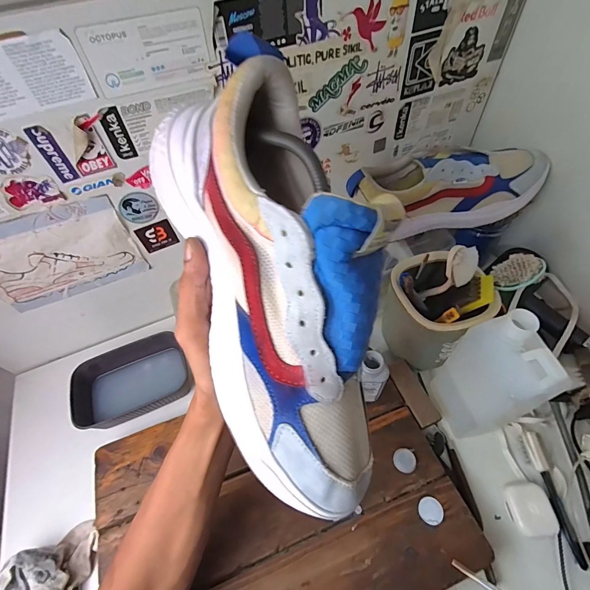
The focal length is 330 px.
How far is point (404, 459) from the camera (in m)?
0.410
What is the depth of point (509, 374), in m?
0.375
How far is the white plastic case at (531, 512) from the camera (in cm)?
39.9
